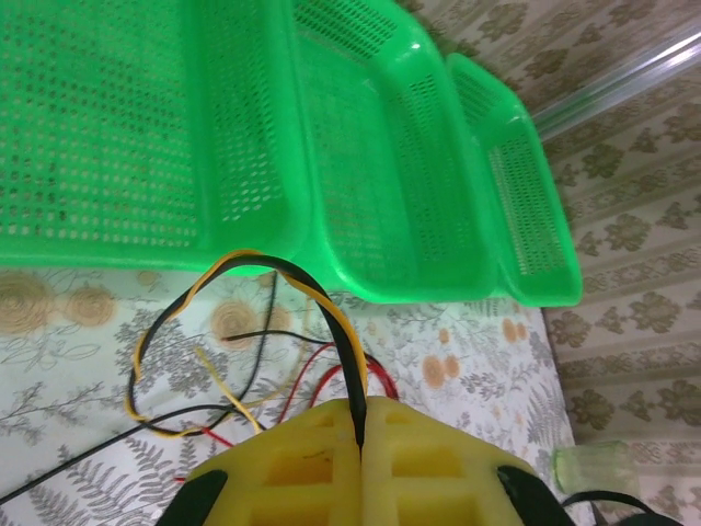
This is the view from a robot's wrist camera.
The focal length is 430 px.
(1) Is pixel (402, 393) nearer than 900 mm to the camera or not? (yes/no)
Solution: Yes
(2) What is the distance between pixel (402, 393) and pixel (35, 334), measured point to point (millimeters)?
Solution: ~335 mm
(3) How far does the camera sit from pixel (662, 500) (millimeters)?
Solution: ~653 mm
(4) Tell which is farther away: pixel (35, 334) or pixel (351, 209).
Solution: Pixel (351, 209)
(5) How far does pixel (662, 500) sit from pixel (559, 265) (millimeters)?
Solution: ~391 mm
